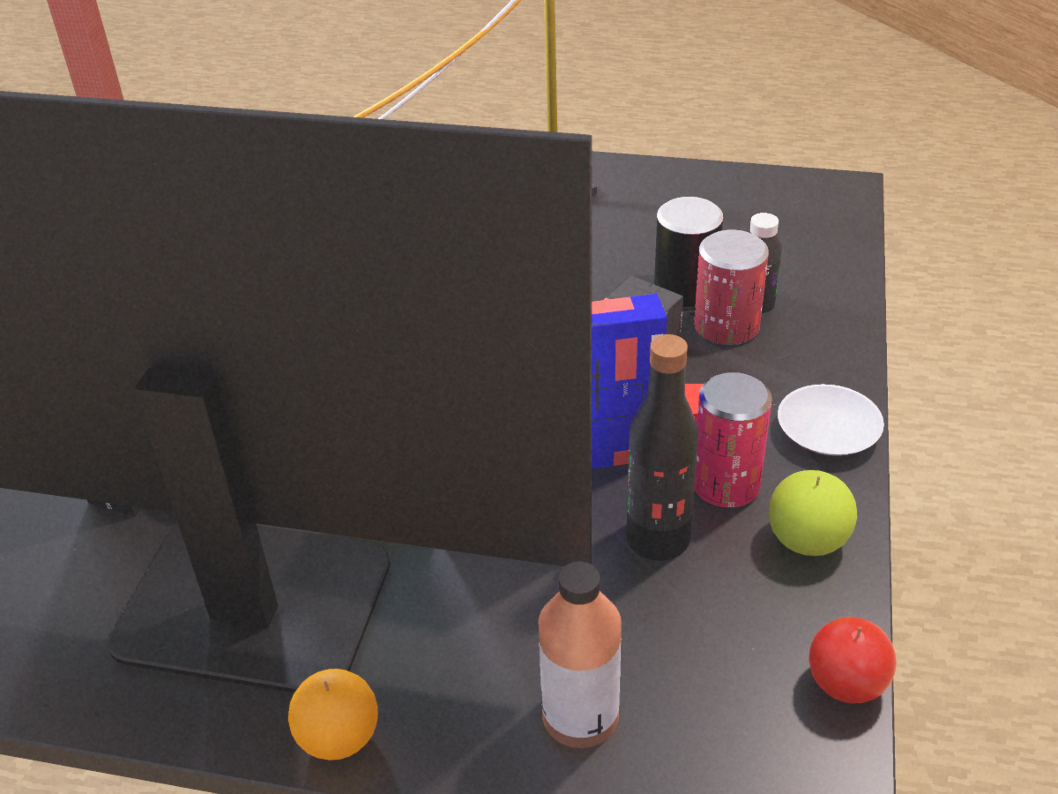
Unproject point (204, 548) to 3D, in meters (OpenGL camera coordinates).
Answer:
(-0.269, -0.126, -0.998)

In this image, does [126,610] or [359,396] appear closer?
[359,396]

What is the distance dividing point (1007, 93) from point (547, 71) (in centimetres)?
254.8

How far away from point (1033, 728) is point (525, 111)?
2.28 meters

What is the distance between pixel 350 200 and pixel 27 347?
323mm

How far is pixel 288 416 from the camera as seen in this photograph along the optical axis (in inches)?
35.86

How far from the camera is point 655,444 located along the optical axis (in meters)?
1.02

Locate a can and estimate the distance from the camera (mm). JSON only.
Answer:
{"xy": [730, 287], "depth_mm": 1288}

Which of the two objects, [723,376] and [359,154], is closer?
[359,154]

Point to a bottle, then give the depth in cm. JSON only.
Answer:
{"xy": [580, 660], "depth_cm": 89.0}

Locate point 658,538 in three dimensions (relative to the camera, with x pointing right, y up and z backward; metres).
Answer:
(0.117, -0.129, -1.092)

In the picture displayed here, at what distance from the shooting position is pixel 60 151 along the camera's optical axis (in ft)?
2.59

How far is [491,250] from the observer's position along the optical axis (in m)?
0.77

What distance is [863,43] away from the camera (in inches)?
150.55

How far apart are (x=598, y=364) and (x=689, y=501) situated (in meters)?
0.15

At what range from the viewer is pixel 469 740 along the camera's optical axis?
97.5cm

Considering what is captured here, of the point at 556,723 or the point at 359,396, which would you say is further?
the point at 556,723

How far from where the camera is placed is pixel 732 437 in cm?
109.2

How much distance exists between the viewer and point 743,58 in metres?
3.77
